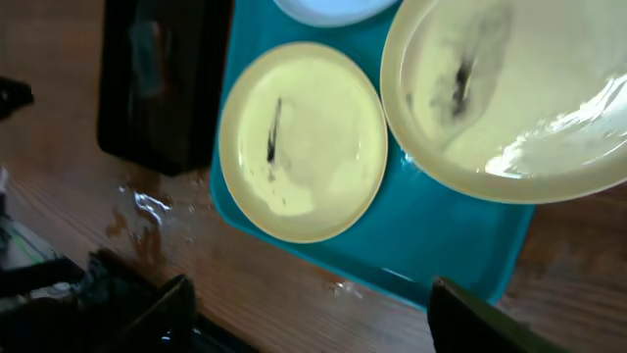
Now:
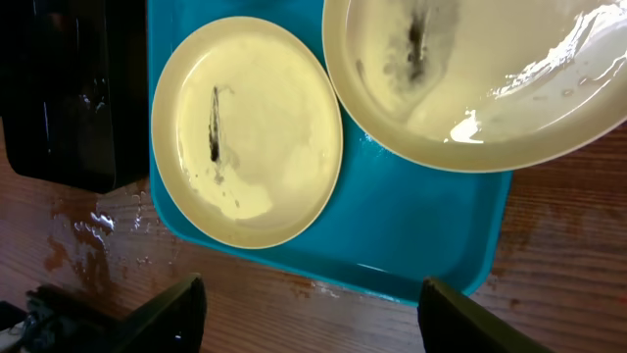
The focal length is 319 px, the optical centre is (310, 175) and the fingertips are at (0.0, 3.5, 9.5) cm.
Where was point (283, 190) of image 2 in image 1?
[327, 195]
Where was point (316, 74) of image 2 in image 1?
[370, 99]
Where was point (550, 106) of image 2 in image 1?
[576, 153]
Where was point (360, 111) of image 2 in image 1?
[404, 135]
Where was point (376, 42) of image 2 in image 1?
[427, 79]
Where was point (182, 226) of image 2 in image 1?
[233, 213]
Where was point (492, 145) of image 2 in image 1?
[520, 180]
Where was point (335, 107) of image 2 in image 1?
[383, 129]
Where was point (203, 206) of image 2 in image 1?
[253, 199]
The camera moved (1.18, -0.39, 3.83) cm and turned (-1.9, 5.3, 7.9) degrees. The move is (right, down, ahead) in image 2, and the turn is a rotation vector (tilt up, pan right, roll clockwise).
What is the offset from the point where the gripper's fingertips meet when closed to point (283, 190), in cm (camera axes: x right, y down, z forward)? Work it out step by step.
Match in image 1: (327, 195)
Lens distortion: small
Without the rotation = (327, 195) rotated by (1.9, -5.3, -7.9) degrees = (299, 184)
Disparity in x = 299 - 283 = 16 px
Pixels from centre = 299 - 310 = -11 px
Depth = (focal length * move right - pixels from centre * move ahead) / disparity = (319 * 1.18 - (-11) * 3.83) / 16 = (376.42 - (-42.13)) / 16 = 418.55 / 16 = 26.2 cm
Right of the camera = (x - centre x) * depth / focal length = (283 - 310) * 26.2 / 319 = -2.2 cm
Down from the camera = (y - centre y) * depth / focal length = (190 - 175) * 26.2 / 319 = 1.2 cm
From the fingertips = (right, down, depth) - fingertips = (-2.2, 1.2, 26.2) - (0.0, 3.5, 9.5) = (-2.2, -2.3, 16.7) cm
Between the fingers? no
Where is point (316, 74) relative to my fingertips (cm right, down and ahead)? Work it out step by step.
Match in image 1: (370, 99)
Lens distortion: small
Without the rotation = (370, 99) rotated by (1.9, -5.3, -7.9) degrees = (329, 83)
Disparity in x = 329 - 316 = 13 px
Pixels from centre = 329 - 310 = 19 px
Depth = (focal length * move right - pixels from centre * move ahead) / disparity = (319 * 1.18 - 19 * 3.83) / 13 = (376.42 - 72.77) / 13 = 303.65 / 13 = 23.4 cm
Right of the camera = (x - centre x) * depth / focal length = (316 - 310) * 23.4 / 319 = 0.4 cm
Down from the camera = (y - centre y) * depth / focal length = (74 - 175) * 23.4 / 319 = -7.4 cm
From the fingertips = (right, down, depth) - fingertips = (0.4, -7.4, 23.4) - (0.0, 3.5, 9.5) = (0.4, -10.9, 13.9) cm
Between the fingers? no
